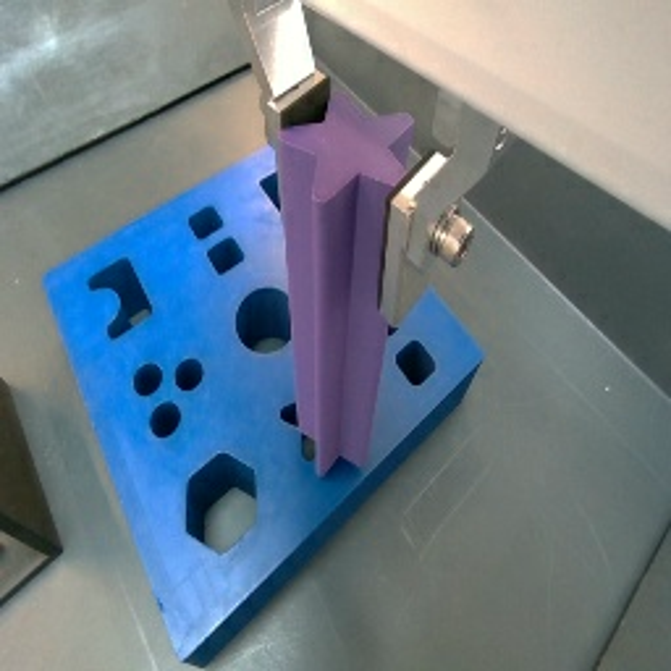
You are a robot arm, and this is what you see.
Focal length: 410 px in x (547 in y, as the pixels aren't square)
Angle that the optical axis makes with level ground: 56°
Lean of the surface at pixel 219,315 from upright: 89°
